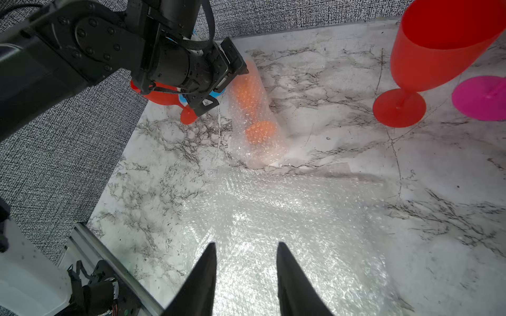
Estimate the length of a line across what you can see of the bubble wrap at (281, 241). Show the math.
Real size ≈ 37.6 cm
Edges: (183, 241), (371, 242)
Size in the image = √((371 - 183)² + (242 - 241)²) = 188 px
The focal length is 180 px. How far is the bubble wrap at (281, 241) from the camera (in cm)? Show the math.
Depth = focal length · real size / size in the image = 180 · 37.6 / 188 = 36.0 cm
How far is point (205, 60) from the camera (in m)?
0.28
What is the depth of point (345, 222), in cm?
29.8
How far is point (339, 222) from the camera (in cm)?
30.1
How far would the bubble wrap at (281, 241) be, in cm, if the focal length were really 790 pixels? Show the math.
Depth = focal length · real size / size in the image = 790 · 37.6 / 188 = 158.0 cm
